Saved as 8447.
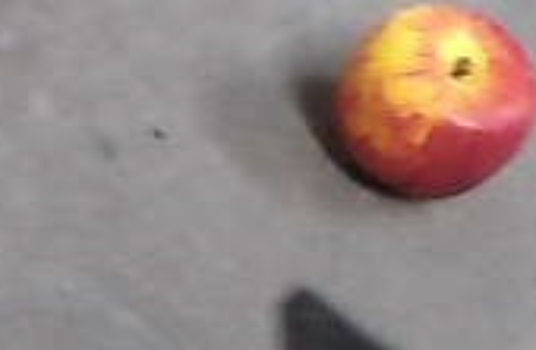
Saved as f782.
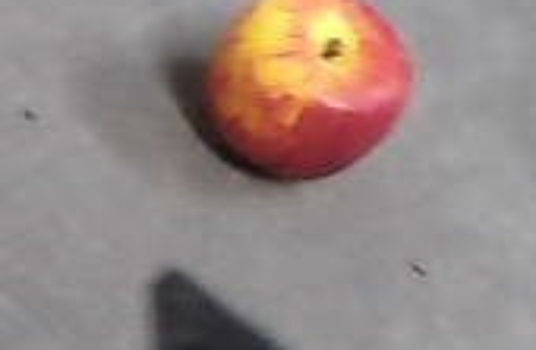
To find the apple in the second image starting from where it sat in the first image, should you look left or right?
left

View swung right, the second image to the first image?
no

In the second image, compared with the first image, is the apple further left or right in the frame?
left

